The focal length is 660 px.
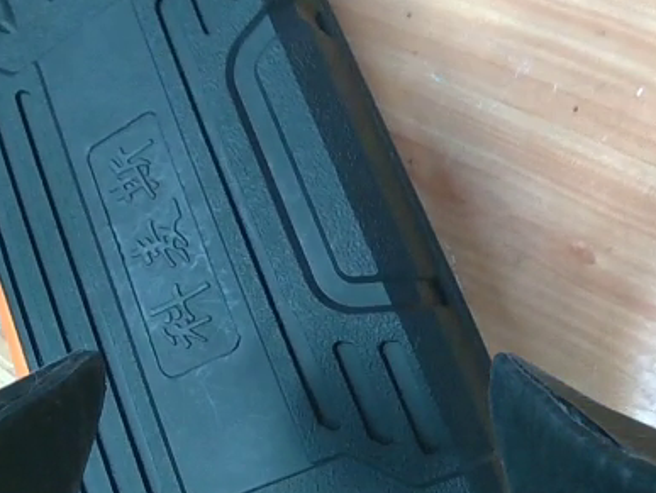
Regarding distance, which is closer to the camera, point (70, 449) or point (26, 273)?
point (70, 449)

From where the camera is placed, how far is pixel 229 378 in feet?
0.62

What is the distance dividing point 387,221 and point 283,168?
34 millimetres

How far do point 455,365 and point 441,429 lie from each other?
1.8 cm

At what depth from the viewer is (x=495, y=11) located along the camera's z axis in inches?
9.46

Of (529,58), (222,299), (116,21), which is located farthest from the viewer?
(529,58)

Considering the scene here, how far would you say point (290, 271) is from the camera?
0.18 m

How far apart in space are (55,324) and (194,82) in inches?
3.53

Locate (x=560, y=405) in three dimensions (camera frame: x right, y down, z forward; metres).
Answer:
(0.039, 0.027, 0.109)

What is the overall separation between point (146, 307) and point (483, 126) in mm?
132

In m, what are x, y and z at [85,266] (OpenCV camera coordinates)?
(-0.078, 0.007, 0.210)

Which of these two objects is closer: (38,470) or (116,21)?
(38,470)

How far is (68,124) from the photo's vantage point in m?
0.22

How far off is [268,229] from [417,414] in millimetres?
66

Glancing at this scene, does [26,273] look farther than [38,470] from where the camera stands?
Yes

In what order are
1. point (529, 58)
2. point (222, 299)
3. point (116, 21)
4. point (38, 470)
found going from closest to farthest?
point (38, 470) < point (222, 299) < point (116, 21) < point (529, 58)

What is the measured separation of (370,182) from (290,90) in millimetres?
36

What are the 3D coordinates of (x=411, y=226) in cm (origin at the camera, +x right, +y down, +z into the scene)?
(2.3, -0.5, 18.6)

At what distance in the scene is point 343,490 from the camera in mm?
175

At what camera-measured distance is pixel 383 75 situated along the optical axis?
252 millimetres

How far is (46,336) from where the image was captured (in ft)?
0.70

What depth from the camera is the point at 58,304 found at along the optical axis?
21.3cm

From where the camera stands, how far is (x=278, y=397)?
18.3 cm
